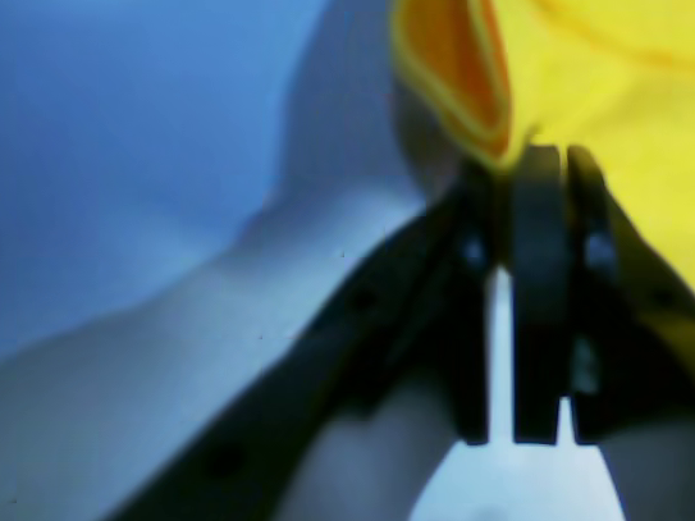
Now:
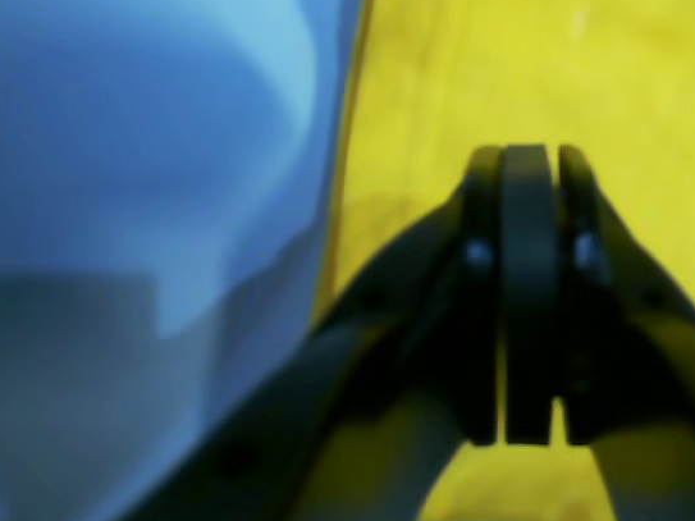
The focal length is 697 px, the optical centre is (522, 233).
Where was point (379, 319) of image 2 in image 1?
on the gripper
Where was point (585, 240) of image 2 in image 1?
on the gripper
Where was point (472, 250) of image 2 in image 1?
on the gripper
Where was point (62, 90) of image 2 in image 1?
out of view
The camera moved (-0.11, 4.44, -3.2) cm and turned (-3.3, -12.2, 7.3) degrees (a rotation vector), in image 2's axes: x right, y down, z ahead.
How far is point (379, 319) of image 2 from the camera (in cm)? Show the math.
Match in image 1: it moves with the camera, so can't triangulate
Estimated depth ≈ 8.2 cm
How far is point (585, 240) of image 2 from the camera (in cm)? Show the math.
Match in image 1: it moves with the camera, so can't triangulate
Estimated depth ≈ 9.4 cm
